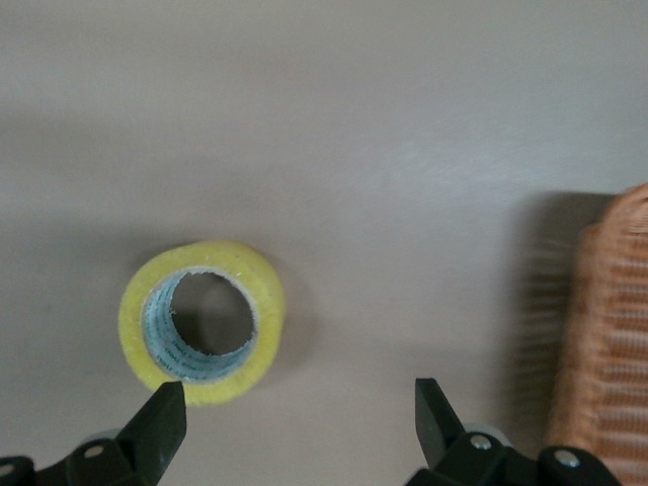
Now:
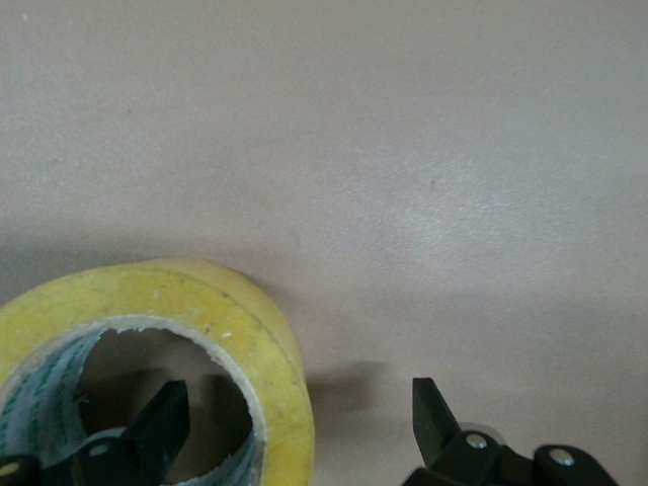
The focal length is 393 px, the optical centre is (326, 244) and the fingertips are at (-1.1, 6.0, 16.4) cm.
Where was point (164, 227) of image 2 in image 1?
[208, 222]
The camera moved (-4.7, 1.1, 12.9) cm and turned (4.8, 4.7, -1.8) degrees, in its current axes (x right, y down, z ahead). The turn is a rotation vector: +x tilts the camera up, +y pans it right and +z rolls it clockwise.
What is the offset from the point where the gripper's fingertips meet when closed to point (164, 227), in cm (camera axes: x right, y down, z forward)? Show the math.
In image 1: (208, 222)
Lens distortion: small
With the camera's turn undone = (208, 222) rotated by (-4.8, -4.7, 1.8) degrees = (172, 250)
Disparity in y = 250 - 227 = 23 px
Pixels from centre = 250 - 244 = 6 px
Depth = (focal length * move down - pixels from centre * move ahead) / disparity = (393 * 1.1 - 6 * 12.9) / 23 = (432.3 - 77.4) / 23 = 354.9 / 23 = 15.4 cm
Right of the camera = (x - centre x) * depth / focal length = (164 - 326) * 15.4 / 393 = -6.3 cm
Down from the camera = (y - centre y) * depth / focal length = (227 - 244) * 15.4 / 393 = -0.7 cm
Offset = (right, down, depth) - fingertips = (-6.3, -0.7, 15.4) - (-1.1, 6.0, 16.4) = (-5.2, -6.7, -1.0) cm
Would the fingertips close on that exact spot? no
